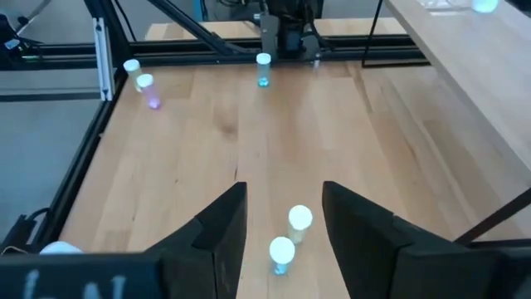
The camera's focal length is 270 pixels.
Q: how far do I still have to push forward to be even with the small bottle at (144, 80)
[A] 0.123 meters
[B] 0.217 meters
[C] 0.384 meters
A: [C] 0.384 meters
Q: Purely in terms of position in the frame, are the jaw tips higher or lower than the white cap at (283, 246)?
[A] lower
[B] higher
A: [B] higher
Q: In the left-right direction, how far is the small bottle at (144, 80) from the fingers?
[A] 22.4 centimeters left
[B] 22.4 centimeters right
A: [A] 22.4 centimeters left
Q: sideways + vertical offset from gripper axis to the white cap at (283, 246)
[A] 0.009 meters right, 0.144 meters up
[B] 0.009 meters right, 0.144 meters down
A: [B] 0.009 meters right, 0.144 meters down
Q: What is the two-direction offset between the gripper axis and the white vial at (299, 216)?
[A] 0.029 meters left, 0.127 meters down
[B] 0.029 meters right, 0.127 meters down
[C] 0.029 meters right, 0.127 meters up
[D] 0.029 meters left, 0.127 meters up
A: [B] 0.029 meters right, 0.127 meters down
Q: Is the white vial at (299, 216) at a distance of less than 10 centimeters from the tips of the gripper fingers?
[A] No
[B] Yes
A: [A] No
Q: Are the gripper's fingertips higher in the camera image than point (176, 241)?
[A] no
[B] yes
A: [B] yes
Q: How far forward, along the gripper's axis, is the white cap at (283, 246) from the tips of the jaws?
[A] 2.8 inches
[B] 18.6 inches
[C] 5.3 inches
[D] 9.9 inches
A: [C] 5.3 inches
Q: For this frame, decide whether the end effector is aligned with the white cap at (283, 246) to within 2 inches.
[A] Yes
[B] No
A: [B] No
